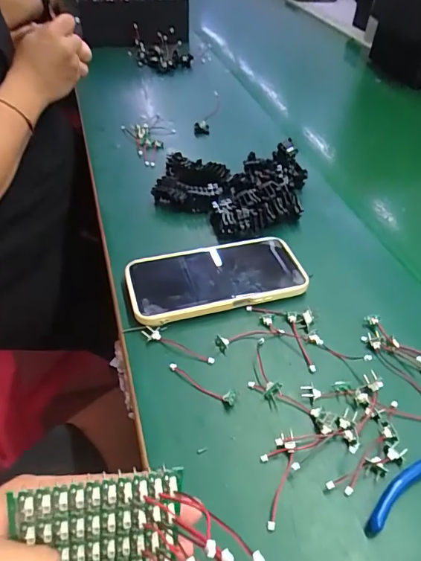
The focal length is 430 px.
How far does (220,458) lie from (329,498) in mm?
78

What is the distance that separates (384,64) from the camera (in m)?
0.98

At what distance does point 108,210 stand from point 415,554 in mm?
448

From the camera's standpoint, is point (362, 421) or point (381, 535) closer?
point (381, 535)

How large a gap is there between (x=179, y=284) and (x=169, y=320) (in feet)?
0.14

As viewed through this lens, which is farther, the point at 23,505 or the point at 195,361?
the point at 195,361

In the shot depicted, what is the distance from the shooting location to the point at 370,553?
0.892 ft

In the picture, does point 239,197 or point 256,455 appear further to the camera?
point 239,197

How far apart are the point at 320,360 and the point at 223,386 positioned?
0.09 meters

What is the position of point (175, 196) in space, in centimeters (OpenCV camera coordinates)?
(-4.2, -10.0, 51.2)

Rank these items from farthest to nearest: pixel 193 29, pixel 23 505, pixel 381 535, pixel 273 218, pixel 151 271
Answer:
pixel 193 29 > pixel 273 218 > pixel 151 271 > pixel 381 535 > pixel 23 505

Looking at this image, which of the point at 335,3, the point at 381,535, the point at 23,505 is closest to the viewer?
the point at 23,505

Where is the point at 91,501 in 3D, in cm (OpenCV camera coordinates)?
(-5.8, 10.6, 20.9)

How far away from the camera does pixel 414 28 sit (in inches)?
34.07

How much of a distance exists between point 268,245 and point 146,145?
0.920 feet

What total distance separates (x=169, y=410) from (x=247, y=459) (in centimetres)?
7.0

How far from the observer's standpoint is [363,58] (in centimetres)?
115.6

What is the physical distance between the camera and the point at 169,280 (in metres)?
0.42

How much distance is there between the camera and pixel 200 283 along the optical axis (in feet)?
1.37

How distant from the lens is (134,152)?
0.61 meters

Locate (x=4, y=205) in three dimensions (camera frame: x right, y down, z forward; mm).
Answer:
(-291, -106, 614)

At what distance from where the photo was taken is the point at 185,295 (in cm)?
40.4

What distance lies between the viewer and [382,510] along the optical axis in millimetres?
281
